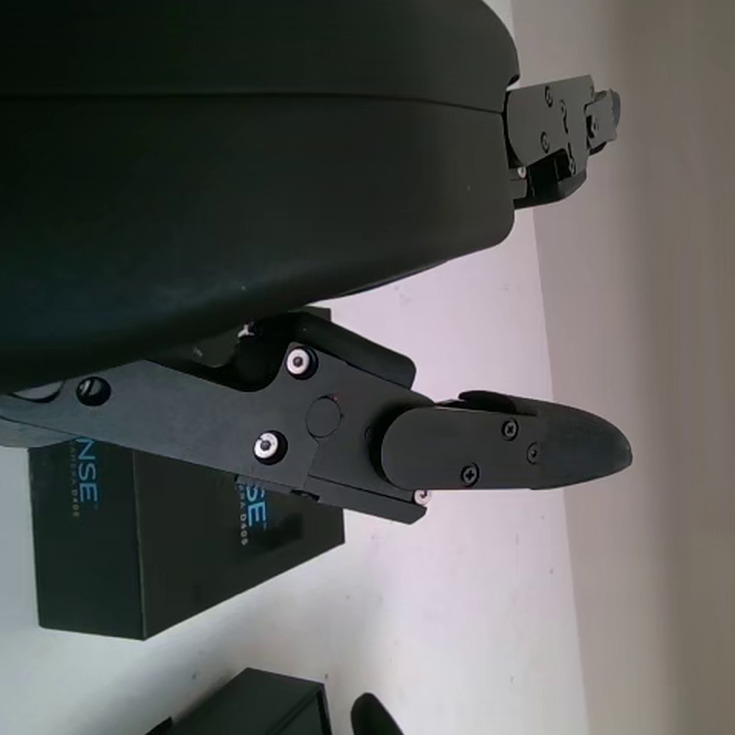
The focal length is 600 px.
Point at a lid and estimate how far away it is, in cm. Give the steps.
Pixel: (167, 545)
Edges: (32, 530), (300, 564)
Span in the image = sqrt((300 - 32)**2 + (564 - 530)**2) = 270 px
Actual span ~ 6.8 cm
Distance = focal length * actual span / span in the image = 600 * 6.8 / 270 = 15.1 cm
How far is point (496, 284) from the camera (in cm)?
39.9
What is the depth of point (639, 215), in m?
0.443
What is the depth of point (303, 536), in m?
0.181
